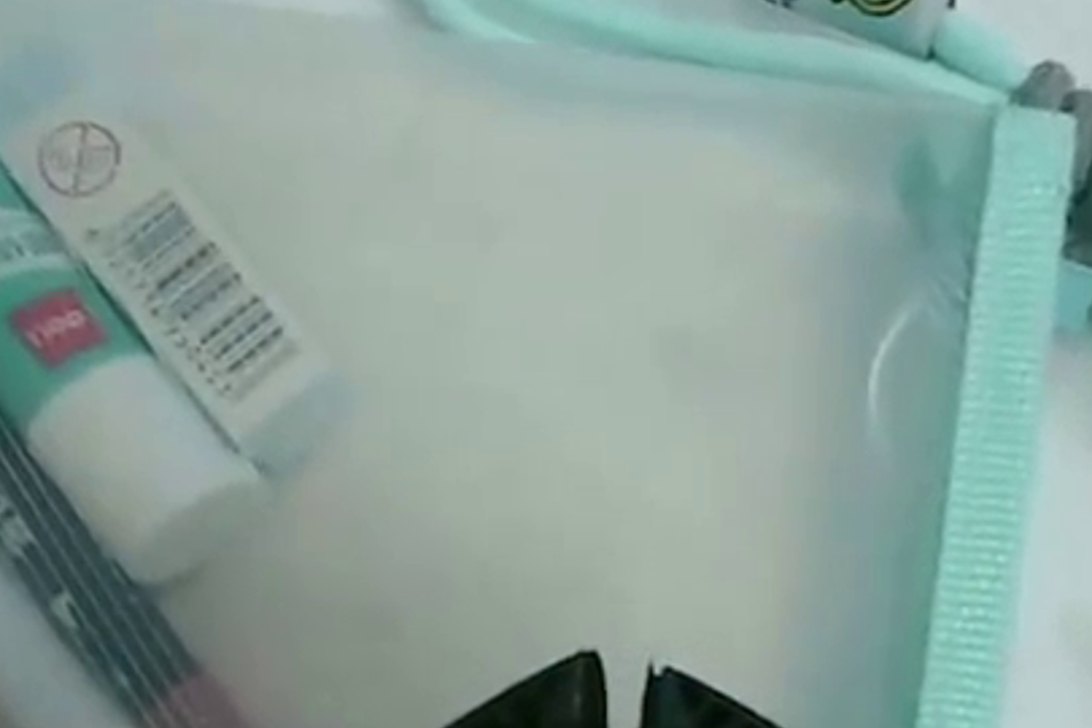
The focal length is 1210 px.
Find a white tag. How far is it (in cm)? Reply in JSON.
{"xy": [84, 165], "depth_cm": 15.9}
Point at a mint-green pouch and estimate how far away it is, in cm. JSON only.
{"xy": [688, 341], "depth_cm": 16.3}
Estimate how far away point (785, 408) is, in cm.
16.1
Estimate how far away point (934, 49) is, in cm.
16.5
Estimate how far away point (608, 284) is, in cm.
16.5
